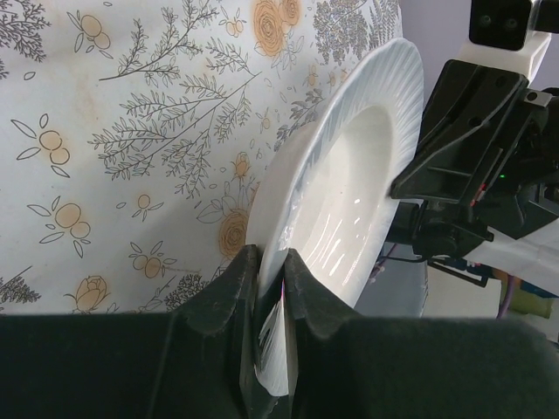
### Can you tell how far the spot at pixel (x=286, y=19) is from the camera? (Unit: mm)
297 mm

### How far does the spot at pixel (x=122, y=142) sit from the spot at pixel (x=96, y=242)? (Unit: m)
0.056 m

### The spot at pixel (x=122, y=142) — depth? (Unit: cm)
18.8 cm

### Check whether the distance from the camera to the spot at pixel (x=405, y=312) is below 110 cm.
yes

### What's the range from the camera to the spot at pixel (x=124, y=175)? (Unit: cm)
19.1 cm

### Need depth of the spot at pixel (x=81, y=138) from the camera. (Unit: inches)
6.7 in

